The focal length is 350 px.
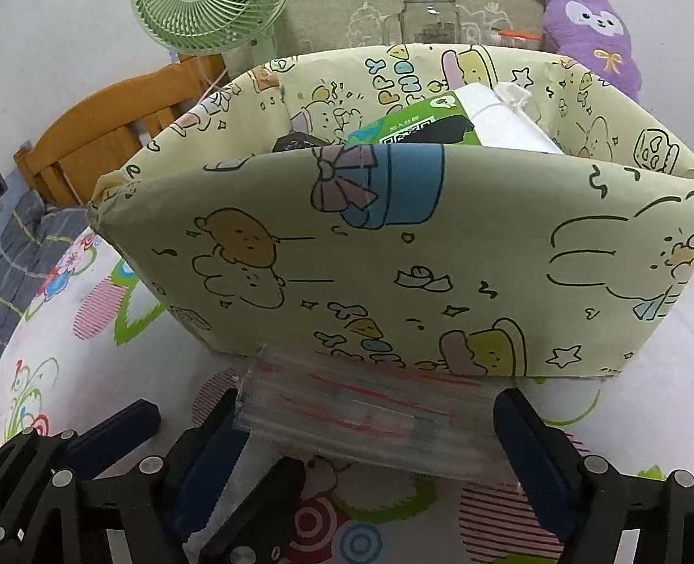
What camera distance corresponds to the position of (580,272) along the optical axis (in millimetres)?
76

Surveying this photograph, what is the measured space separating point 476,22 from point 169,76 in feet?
1.852

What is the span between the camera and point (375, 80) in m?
0.181

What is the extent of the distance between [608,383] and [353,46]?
1.934 ft

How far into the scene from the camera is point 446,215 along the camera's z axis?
0.073 m

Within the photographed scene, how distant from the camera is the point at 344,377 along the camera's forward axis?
0.128 metres

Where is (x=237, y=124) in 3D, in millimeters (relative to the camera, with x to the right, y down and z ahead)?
(-60, -85, 168)

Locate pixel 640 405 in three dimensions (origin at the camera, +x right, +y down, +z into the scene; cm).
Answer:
(12.7, 5.2, 10.3)

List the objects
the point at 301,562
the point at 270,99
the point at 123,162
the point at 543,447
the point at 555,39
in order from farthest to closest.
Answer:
1. the point at 123,162
2. the point at 555,39
3. the point at 270,99
4. the point at 301,562
5. the point at 543,447

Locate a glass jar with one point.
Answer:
[428, 10]

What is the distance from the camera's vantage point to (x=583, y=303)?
0.276 feet

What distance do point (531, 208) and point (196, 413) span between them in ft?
0.516

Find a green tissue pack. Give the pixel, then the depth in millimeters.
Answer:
[421, 126], 119 millimeters

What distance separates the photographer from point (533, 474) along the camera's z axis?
0.232ft

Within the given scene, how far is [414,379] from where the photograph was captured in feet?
0.430

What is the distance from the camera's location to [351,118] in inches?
7.95

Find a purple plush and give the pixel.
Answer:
(594,33)

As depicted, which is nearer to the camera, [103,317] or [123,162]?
[103,317]

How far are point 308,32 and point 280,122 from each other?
42.8 centimetres

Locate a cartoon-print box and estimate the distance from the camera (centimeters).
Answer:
(404, 264), 8.9 centimeters
